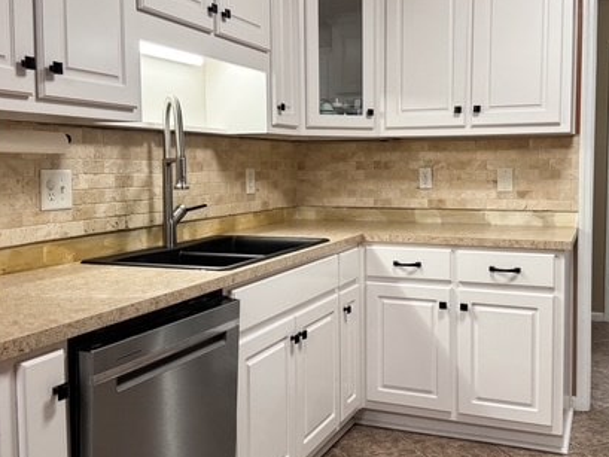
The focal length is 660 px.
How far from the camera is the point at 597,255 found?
4.86 metres

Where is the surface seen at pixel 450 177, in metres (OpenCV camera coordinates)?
(0.74, -0.26, 3.34)

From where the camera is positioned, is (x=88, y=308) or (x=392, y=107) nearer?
(x=88, y=308)

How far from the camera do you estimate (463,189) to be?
3.32m

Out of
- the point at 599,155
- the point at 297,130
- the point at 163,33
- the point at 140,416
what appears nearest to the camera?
the point at 140,416

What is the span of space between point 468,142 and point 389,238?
80cm

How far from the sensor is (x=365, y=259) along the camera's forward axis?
291cm

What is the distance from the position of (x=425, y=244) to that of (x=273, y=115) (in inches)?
33.2

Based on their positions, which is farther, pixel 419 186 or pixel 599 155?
pixel 599 155

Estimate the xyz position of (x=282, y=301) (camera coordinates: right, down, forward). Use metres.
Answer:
(-0.07, 0.24, 2.23)

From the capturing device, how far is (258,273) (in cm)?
205

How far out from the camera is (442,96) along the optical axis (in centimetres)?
305

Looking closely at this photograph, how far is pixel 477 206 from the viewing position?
3.29 m

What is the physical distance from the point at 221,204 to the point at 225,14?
0.90 m

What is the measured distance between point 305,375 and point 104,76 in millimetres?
1247

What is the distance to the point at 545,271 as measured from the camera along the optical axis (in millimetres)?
2590

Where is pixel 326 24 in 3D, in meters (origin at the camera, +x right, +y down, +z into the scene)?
(0.11, -0.95, 3.06)

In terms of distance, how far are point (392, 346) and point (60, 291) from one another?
1610 millimetres

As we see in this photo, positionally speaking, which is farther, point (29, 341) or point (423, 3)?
point (423, 3)

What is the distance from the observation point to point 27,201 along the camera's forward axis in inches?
80.0

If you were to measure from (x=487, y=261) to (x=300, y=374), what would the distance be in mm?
901

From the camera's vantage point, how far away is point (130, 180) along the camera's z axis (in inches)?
95.7

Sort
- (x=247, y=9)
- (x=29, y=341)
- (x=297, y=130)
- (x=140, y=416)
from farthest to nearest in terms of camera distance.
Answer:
(x=297, y=130) > (x=247, y=9) > (x=140, y=416) > (x=29, y=341)
